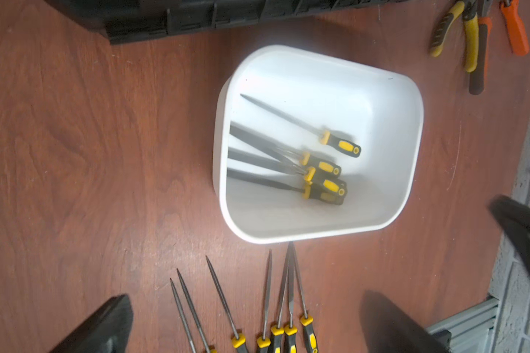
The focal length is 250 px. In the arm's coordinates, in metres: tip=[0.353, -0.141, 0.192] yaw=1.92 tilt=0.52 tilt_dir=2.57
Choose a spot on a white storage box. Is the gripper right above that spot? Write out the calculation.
White storage box: pixel (363, 101)
Going straight down, the gripper lands at: (176, 185)
Error right in the picture ≈ 0.244 m
Error up in the picture ≈ 0.083 m
Picture right, in the arm's axes = (cos(yaw), sin(yaw)) = (cos(1.92), sin(1.92)) = (-0.342, 0.940)
Picture up, in the arm's axes = (-sin(yaw), cos(yaw)) = (-0.940, -0.342)
Move = error right × picture right + error up × picture up = 0.244 × (-0.342, 0.940) + 0.083 × (-0.940, -0.342) = (-0.161, 0.201) m
New position = tip + move = (0.353, -0.141) + (-0.161, 0.201) = (0.192, 0.060) m
Distance to move = √((-0.161)² + 0.201²) = 0.258 m
Lined up (within 0.02 m)? 0.258 ≥ 0.02, so no
